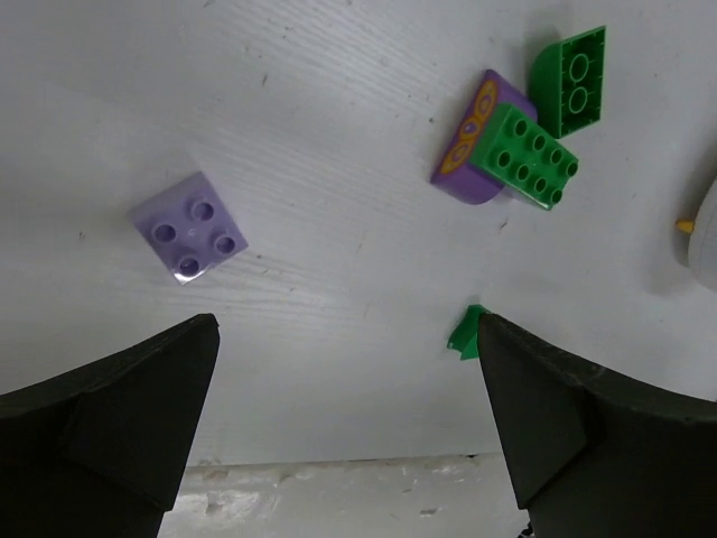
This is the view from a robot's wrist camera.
Swiping on a touchscreen showing this image from the lilac brick at pixel (185, 223) straight over to the green brick at pixel (513, 150), would the swipe go right or left? -> Right
In a pixel editor, which arrow, left or right, would you hold to drag a marker placed on the lilac brick at pixel (185, 223) over to the green brick at pixel (513, 150)? -> Right
